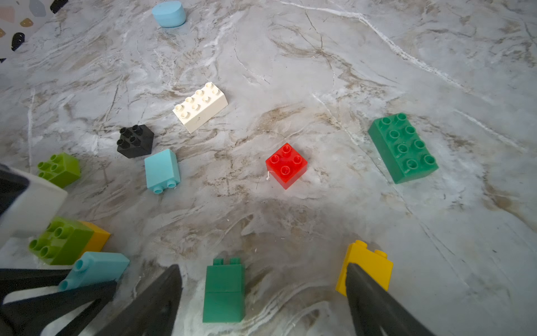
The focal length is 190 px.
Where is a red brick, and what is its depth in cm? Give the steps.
Location: (285, 165)
Edge pixels: (274, 177), (299, 153)
Apparent size = sqrt((299 - 274)^2 + (177 - 153)^2) = 35 px
Physical size ≈ 3.4 cm
Distance = focal length * physical size / apparent size = 190 * 3.4 / 35 = 18.5 cm
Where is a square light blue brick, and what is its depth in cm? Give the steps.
Location: (162, 168)
Edge pixels: (157, 153), (165, 189)
Apparent size = sqrt((165 - 157)^2 + (189 - 153)^2) = 37 px
Physical size ≈ 4.2 cm
Distance = focal length * physical size / apparent size = 190 * 4.2 / 37 = 21.6 cm
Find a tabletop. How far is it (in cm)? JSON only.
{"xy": [290, 58], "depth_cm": 28.5}
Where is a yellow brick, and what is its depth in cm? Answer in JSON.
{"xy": [367, 262], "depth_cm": 15.2}
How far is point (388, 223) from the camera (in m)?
0.176
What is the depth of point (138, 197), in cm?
22.2
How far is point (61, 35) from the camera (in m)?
0.407
